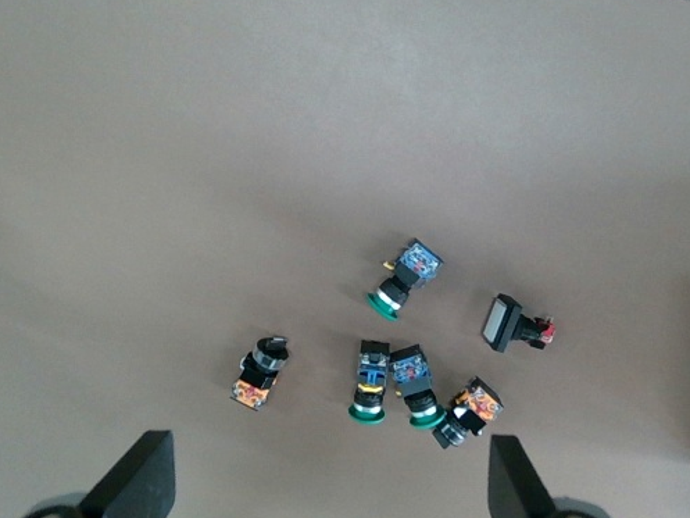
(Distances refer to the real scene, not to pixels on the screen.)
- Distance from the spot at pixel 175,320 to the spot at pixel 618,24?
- 51.8 centimeters
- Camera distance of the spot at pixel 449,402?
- 56.7 centimeters
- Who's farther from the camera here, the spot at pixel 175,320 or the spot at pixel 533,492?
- the spot at pixel 175,320
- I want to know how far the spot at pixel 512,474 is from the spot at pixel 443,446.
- 45.6 centimeters
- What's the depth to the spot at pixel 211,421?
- 59.5 centimeters
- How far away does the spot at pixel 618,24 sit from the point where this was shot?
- 47.0 centimeters
